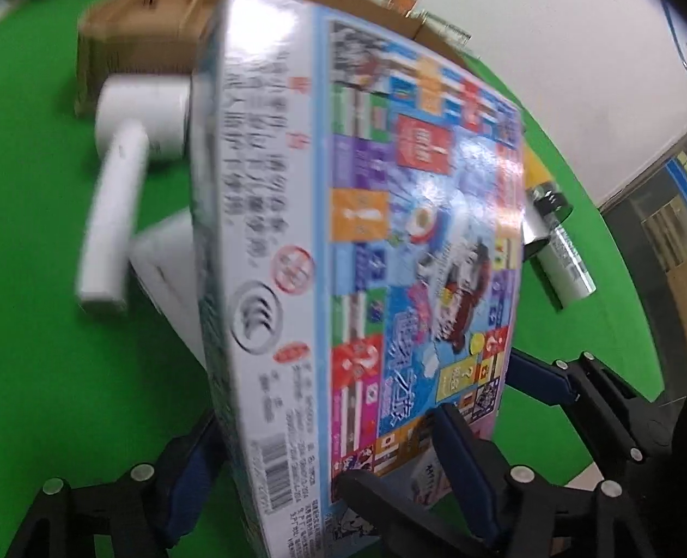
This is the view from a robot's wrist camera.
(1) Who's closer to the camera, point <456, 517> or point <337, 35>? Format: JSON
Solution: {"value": "point <337, 35>"}
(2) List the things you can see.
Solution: I can see a colourful printed box, a white T-shaped object, a brown cardboard box, a whitish cylinder and black gripper parts, over a green surface.
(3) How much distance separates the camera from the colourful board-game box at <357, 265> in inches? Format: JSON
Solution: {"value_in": 3.0}
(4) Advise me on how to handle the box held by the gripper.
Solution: Grip it firmly but gently across its narrow side so the cardboard isn't crushed, and keep it level when setting it down.
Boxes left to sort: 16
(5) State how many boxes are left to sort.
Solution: There are 16 boxes left to sort.
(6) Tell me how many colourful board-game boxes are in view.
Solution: There is one colourful board-game box in view.
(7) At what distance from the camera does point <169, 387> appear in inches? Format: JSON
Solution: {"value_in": 5.4}
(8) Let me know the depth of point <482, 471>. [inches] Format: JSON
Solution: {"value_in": 2.7}
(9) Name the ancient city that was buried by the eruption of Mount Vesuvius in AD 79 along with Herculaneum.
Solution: Pompeii
